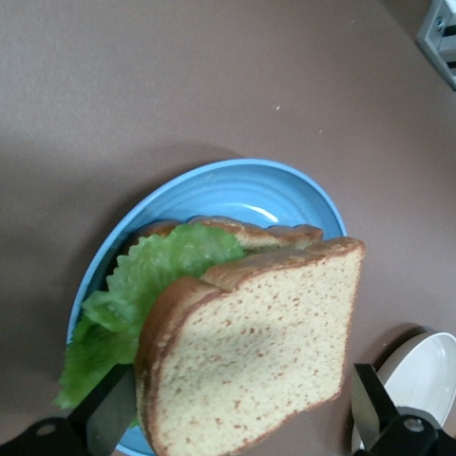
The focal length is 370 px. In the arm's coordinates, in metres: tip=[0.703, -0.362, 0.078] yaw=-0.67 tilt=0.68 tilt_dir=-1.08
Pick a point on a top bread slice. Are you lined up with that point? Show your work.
Top bread slice: at (256, 356)
Going straight down, the gripper lands at: (238, 364)
Error right in the image ≈ 0.010 m
Error up in the image ≈ 0.000 m
Image right, in the arm's axes = (cos(yaw), sin(yaw)) = (cos(-0.67), sin(-0.67)) = (0.784, -0.621)
Image up, in the arm's axes = (-sin(yaw), cos(yaw)) = (0.621, 0.784)
Move = error right * image right + error up * image up = 0.010 * (0.784, -0.621) + 0.000 * (0.621, 0.784) = (0.008, -0.006) m
New position = tip + move = (0.703, -0.362) + (0.008, -0.006) = (0.711, -0.368) m
Length of the move = sqrt(0.008^2 + (-0.006)^2) = 0.010 m
Lined up (within 0.02 m)? 0.010 < 0.02, so yes
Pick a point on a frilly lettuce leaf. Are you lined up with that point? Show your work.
Frilly lettuce leaf: at (156, 279)
Going straight down, the gripper lands at: (238, 364)
Error right in the image ≈ -0.018 m
Error up in the image ≈ 0.033 m
Image right, in the arm's axes = (cos(yaw), sin(yaw)) = (cos(-0.67), sin(-0.67)) = (0.784, -0.621)
Image up, in the arm's axes = (-sin(yaw), cos(yaw)) = (0.621, 0.784)
Move = error right * image right + error up * image up = -0.018 * (0.784, -0.621) + 0.033 * (0.621, 0.784) = (0.006, 0.037) m
New position = tip + move = (0.703, -0.362) + (0.006, 0.037) = (0.709, -0.325) m
Length of the move = sqrt(0.006^2 + 0.037^2) = 0.037 m
Lined up (within 0.02 m)? 0.037 >= 0.02, so no
